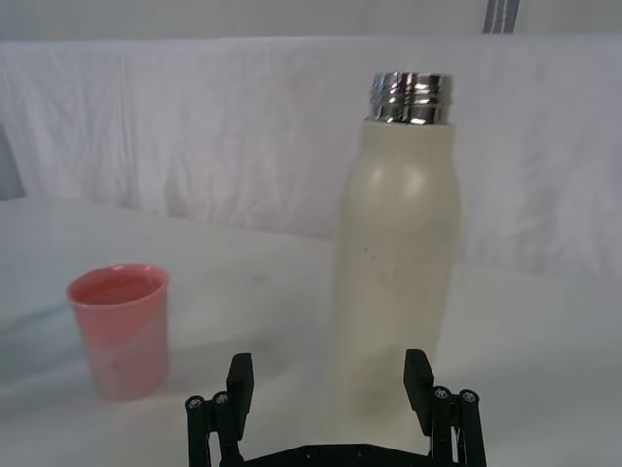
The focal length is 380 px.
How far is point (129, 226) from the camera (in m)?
0.661
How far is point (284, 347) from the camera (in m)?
0.350
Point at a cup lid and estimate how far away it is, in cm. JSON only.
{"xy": [120, 328], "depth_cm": 25.5}
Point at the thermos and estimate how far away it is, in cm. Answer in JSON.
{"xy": [397, 263], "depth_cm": 18.3}
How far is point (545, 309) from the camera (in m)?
0.431
